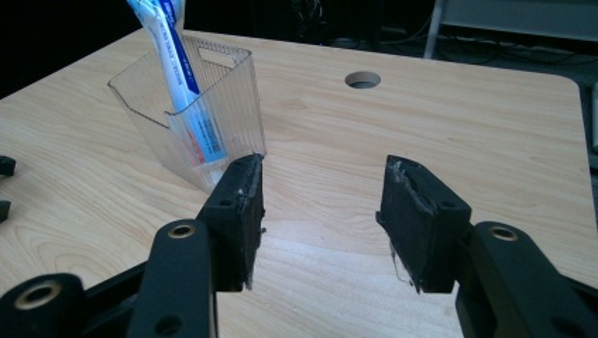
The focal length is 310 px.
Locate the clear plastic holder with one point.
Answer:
(191, 106)

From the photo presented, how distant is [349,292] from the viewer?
0.225 meters

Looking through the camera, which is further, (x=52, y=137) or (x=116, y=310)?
(x=52, y=137)

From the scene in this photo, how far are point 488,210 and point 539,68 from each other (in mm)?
1791

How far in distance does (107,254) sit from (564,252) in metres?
0.372

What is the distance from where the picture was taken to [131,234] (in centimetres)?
28.3

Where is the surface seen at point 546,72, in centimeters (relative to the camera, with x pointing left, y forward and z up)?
(-126.1, 153.7, 49.4)

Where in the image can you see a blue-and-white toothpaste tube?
[177,66]

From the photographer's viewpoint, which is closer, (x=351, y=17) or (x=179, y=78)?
(x=179, y=78)

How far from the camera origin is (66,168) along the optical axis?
0.362 meters

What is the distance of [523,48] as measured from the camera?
1.715m

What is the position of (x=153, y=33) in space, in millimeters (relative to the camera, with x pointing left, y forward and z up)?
(132, 277, 125)

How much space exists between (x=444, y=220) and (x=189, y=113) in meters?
0.204

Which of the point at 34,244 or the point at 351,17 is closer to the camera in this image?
the point at 34,244

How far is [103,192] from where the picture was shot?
0.327 metres

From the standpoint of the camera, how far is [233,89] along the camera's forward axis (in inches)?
10.15

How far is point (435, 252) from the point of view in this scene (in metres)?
0.076

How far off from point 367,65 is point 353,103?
104 millimetres

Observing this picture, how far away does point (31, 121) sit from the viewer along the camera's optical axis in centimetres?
44.8
